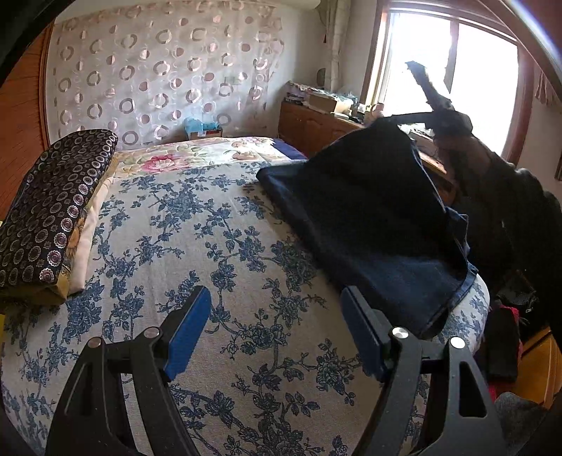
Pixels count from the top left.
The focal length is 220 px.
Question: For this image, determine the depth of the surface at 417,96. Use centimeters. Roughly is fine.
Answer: 125 centimeters.

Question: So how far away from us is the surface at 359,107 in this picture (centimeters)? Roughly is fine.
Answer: 160 centimeters.

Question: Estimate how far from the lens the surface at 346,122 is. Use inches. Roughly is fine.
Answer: 57 inches.

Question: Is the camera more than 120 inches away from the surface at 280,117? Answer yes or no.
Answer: No.

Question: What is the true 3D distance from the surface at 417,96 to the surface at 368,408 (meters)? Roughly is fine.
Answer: 2.06 meters.

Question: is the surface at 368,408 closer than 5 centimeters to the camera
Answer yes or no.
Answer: No.

